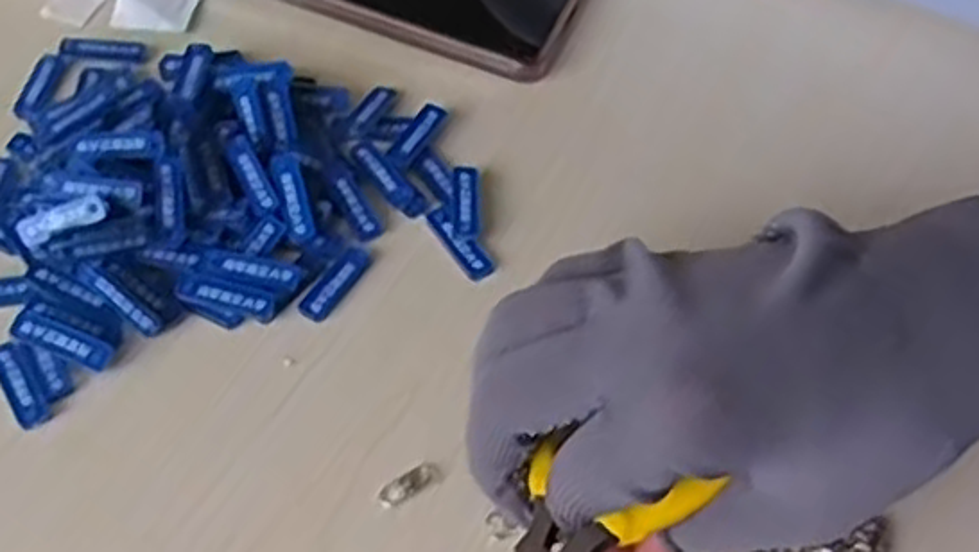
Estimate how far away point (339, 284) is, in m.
0.322
